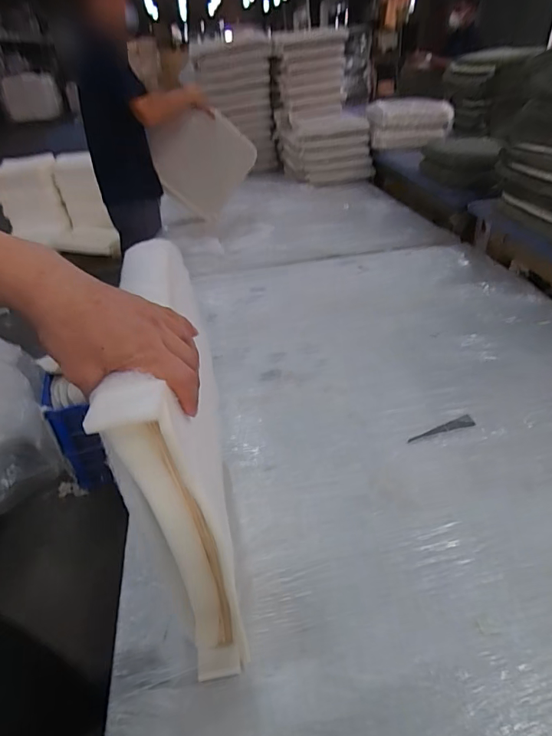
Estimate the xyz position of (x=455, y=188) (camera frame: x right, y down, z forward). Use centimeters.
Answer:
(71.3, -71.0, 177.6)

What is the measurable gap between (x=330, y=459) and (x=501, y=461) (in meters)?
0.32

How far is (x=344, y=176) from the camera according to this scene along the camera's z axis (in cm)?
259.9

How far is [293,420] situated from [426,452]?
0.932 feet

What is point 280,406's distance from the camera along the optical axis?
3.365 feet

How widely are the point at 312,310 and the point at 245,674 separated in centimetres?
102.0

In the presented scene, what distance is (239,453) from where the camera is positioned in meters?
0.92

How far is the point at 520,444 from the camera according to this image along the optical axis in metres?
0.86

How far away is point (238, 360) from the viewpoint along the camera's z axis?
1182 millimetres

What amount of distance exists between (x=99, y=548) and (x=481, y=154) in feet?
6.41

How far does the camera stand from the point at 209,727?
0.55 m

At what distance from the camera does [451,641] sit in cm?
60.4

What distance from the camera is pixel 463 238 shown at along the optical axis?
5.705 ft

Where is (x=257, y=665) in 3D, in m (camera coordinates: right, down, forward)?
(-0.025, 0.399, 0.600)

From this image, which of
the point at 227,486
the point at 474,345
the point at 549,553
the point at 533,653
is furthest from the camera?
the point at 474,345

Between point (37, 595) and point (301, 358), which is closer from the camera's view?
point (301, 358)

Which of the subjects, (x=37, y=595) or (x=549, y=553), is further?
(x=37, y=595)

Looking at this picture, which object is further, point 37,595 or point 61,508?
point 61,508

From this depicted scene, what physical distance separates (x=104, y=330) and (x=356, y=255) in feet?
4.77

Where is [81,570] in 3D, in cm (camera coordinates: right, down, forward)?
(-61.3, 63.9, 141.1)

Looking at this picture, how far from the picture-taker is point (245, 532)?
2.538 feet

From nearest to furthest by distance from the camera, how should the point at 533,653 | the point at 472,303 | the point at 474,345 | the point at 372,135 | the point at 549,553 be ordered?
the point at 533,653
the point at 549,553
the point at 474,345
the point at 472,303
the point at 372,135

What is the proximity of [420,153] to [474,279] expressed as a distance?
101.4cm
